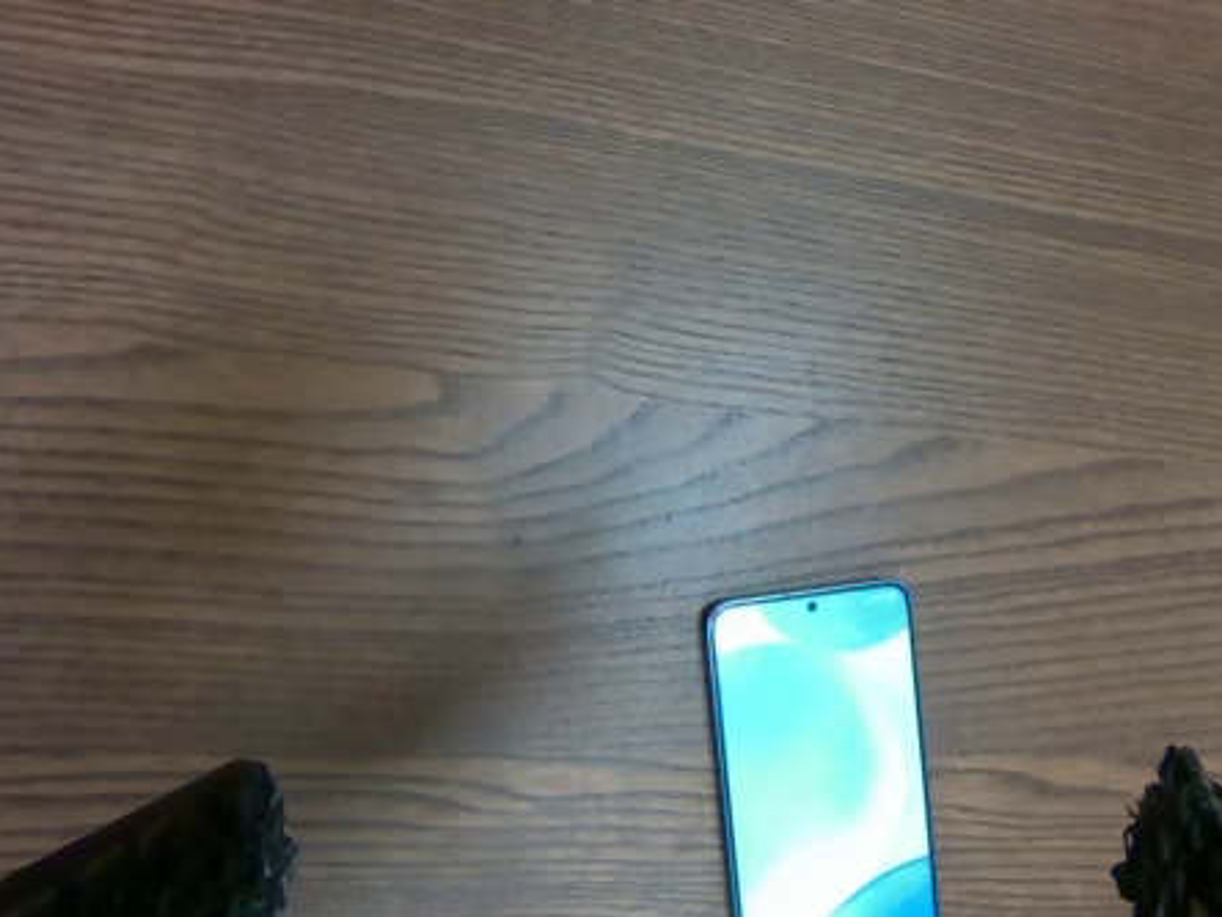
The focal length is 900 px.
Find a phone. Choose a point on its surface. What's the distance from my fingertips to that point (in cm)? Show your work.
Where the fingertips would meet: pixel (716, 813), depth ≈ 9.5 cm
Phone: pixel (807, 648), depth ≈ 30.9 cm
Ahead = object depth − fingertip depth = 30.9 − 9.5 = 21.4 cm
Right of the fingertips ≈ 2.9 cm
Down from the fingertips ≈ 1.9 cm
Straight-line distance = √(ahead² + right² + down²) = √(21.4² + 2.9² + 1.9²) = 21.7 cm
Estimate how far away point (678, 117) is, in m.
0.309
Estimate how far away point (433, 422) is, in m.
0.286
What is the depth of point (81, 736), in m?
0.260
